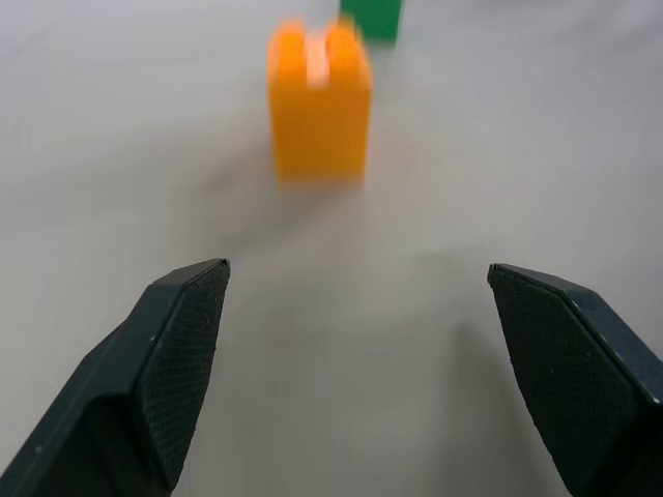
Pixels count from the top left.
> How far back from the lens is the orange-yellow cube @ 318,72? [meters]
0.127 meters.
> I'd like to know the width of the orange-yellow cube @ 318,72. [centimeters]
3.2 centimeters.
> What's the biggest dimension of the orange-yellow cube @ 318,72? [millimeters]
49 millimeters.
